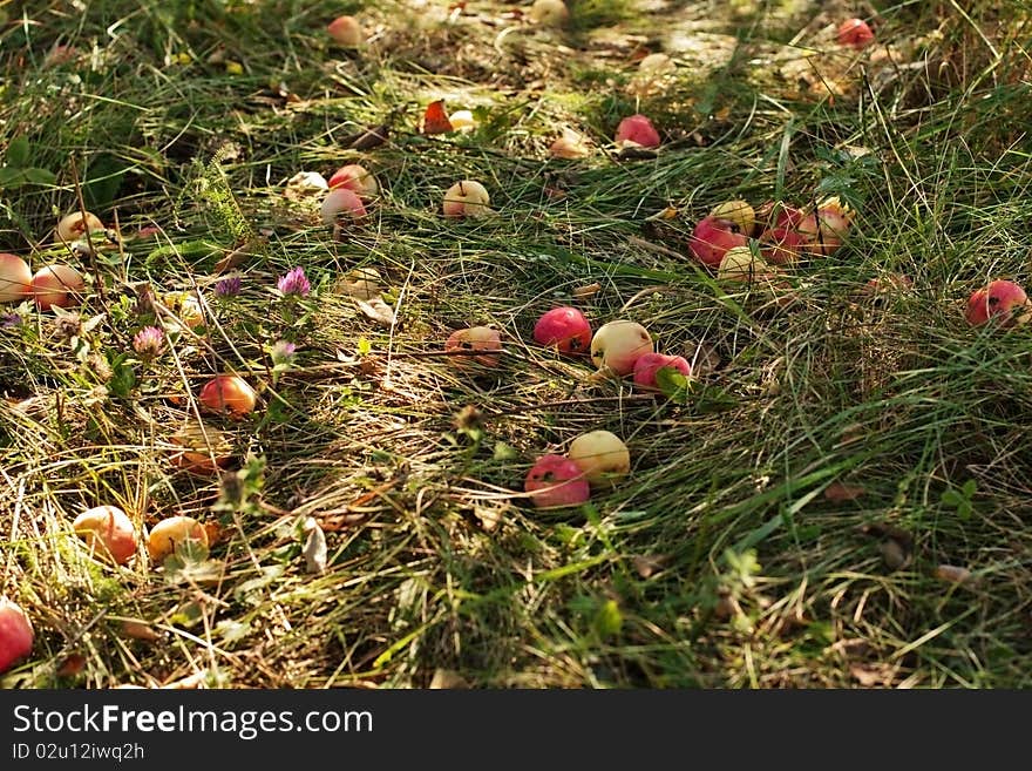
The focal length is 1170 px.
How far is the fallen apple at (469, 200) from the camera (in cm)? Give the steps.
Endpoints: (442, 200), (490, 200)
Real size: about 11.6 cm
Size in the image = 490 - 442 = 48 px
Distance = focal length * real size / size in the image = 1170 * 11.6 / 48 = 282.8 cm
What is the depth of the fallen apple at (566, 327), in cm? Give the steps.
Endpoints: (533, 330), (592, 330)
Real size: about 12.2 cm
Size in the image = 592 - 533 = 59 px
Distance = focal length * real size / size in the image = 1170 * 12.2 / 59 = 241.9 cm
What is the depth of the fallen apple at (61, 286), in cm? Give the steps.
Endpoints: (30, 286), (84, 286)
Real size: about 11.8 cm
Size in the image = 84 - 30 = 54 px
Distance = focal length * real size / size in the image = 1170 * 11.8 / 54 = 255.7 cm
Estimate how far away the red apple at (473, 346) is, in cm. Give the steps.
Endpoints: (444, 346), (502, 346)
Real size: about 11.8 cm
Size in the image = 502 - 444 = 58 px
Distance = focal length * real size / size in the image = 1170 * 11.8 / 58 = 238.0 cm
